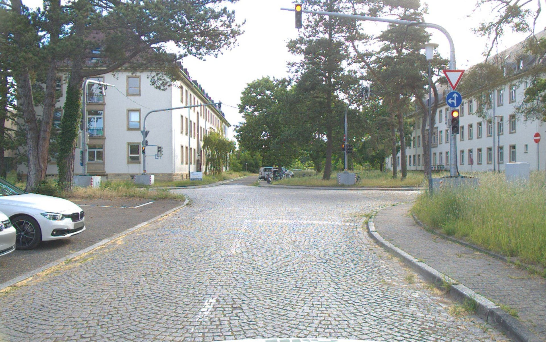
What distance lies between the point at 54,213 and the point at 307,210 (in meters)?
10.1

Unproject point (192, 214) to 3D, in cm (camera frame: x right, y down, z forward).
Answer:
(-302, 158, 1636)

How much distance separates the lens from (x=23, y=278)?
6.91 metres

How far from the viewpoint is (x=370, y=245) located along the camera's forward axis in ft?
32.1

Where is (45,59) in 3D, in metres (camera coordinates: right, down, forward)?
(-8.51, -3.78, 16.81)

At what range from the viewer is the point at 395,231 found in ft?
36.3

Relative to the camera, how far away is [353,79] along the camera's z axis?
39374mm

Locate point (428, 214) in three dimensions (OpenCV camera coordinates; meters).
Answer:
(3.85, 1.12, 11.67)

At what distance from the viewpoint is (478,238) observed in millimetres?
8455

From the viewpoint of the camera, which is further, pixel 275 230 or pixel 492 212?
pixel 275 230

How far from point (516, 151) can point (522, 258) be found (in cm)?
5409

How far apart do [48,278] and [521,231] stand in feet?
25.0

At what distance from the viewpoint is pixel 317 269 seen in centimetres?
713

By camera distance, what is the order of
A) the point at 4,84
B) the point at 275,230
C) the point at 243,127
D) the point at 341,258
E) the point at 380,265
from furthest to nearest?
the point at 243,127, the point at 4,84, the point at 275,230, the point at 341,258, the point at 380,265

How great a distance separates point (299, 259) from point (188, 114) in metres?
52.9

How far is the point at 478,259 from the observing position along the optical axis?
742 centimetres

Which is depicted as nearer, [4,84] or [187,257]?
[187,257]

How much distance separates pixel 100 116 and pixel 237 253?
46.0m

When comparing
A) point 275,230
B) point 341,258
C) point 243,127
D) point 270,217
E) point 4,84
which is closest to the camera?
point 341,258

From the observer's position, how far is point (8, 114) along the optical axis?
1635 inches

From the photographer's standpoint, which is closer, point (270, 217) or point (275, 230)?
point (275, 230)

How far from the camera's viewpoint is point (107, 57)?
19.2m

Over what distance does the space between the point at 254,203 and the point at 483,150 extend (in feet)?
170
